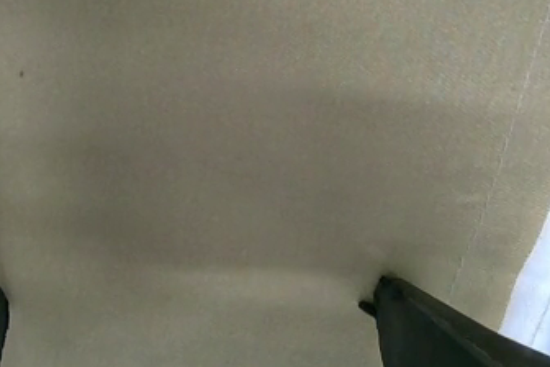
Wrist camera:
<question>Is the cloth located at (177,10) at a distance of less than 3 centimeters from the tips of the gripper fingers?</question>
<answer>no</answer>
